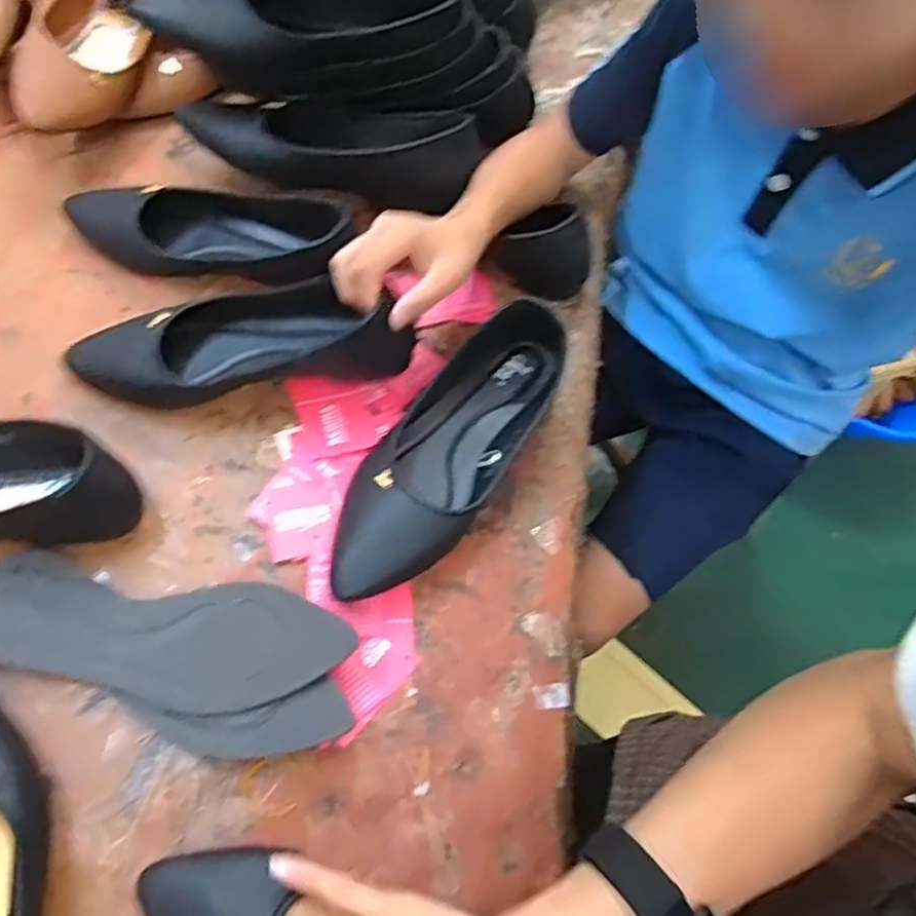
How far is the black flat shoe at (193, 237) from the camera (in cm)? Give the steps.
Opposite edges: (63, 212), (357, 233)
Physical size across the line of sight ≈ 24.3 cm
Size in pixels = √((357 − 63)² + (233 − 212)²) = 295 px
Focal length ≈ 700 px
Depth = focal length × physical size / size in pixels = 700 × 24.3 / 295 = 57.7 cm
